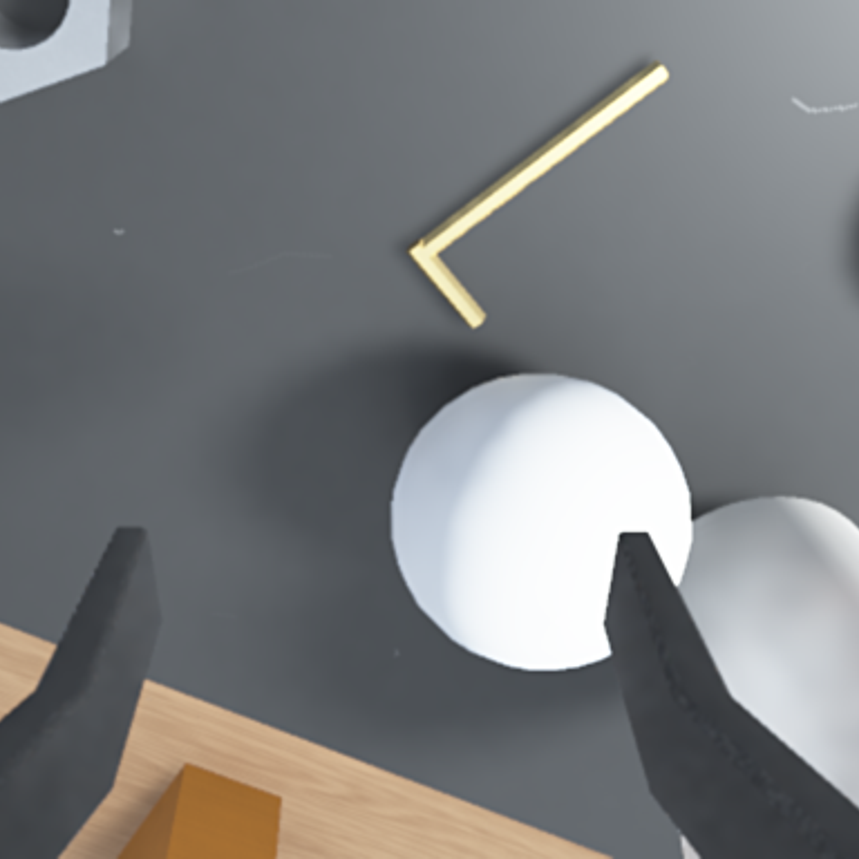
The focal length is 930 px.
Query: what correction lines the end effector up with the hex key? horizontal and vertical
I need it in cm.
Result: right 2.9, up 2.6
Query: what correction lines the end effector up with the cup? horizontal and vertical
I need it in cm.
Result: right 9.4, down 5.6
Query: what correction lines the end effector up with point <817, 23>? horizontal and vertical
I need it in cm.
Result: right 8.8, up 5.8
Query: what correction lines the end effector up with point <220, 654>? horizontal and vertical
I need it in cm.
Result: left 4.8, down 12.0
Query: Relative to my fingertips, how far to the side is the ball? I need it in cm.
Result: right 2.9
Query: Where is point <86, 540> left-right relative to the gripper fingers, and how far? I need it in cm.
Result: left 8.2
